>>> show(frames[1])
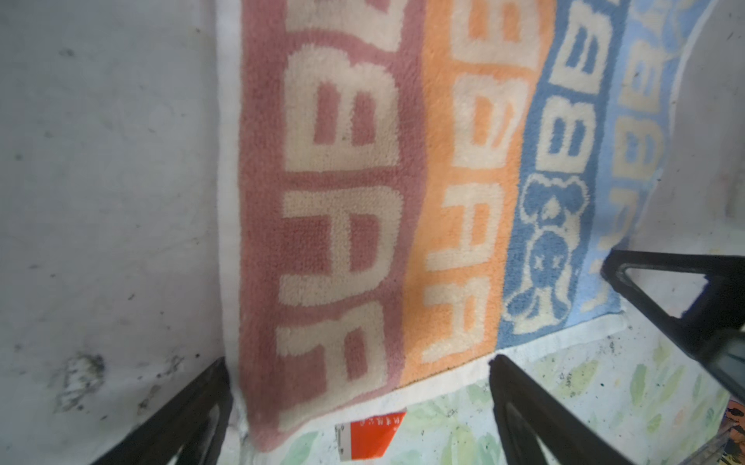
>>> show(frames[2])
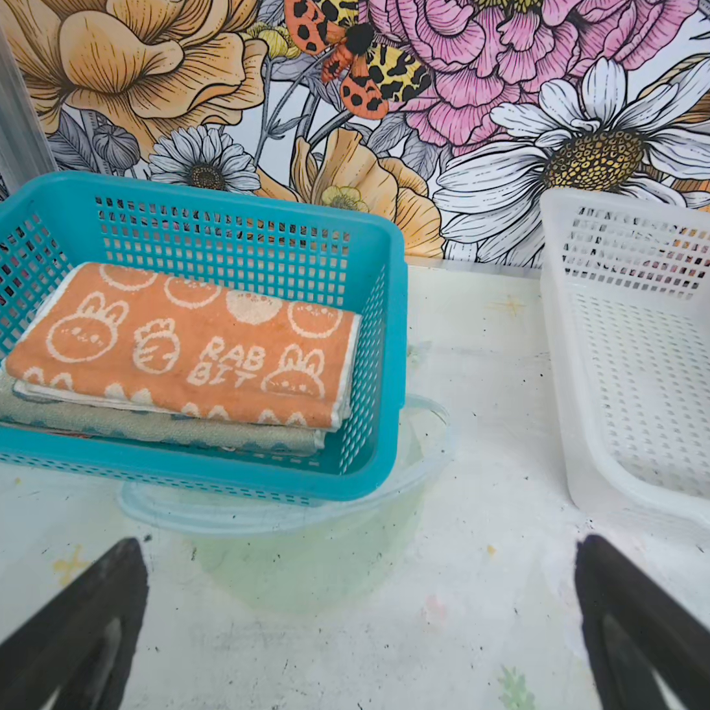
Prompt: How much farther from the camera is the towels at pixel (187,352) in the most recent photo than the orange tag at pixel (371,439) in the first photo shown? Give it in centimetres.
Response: 24.8 cm

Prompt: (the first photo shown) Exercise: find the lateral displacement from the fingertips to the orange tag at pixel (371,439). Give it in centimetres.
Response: right: 0.4 cm

